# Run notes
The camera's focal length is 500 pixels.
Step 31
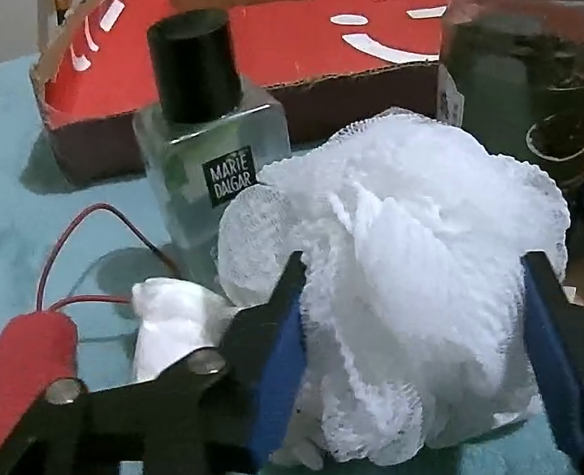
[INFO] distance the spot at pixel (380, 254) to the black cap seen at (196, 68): 73 millimetres.
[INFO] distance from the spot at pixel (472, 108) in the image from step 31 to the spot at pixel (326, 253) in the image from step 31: 67 millimetres.
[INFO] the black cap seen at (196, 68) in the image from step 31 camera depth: 130 millimetres.
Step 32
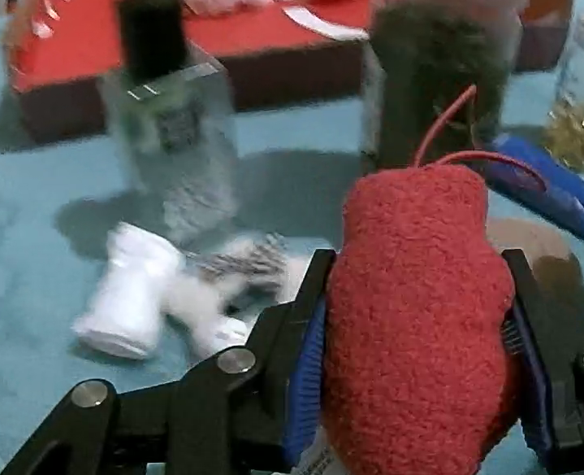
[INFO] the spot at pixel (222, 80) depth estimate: 169 millimetres.
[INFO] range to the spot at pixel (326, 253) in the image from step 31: 108 millimetres.
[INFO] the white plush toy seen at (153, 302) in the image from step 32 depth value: 170 millimetres.
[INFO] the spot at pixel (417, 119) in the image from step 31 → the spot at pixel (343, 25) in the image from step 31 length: 299 millimetres.
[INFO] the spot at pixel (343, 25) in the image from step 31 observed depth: 379 millimetres.
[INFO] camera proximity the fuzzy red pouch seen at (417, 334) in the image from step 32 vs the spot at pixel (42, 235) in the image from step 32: The fuzzy red pouch seen at (417, 334) in the image from step 32.
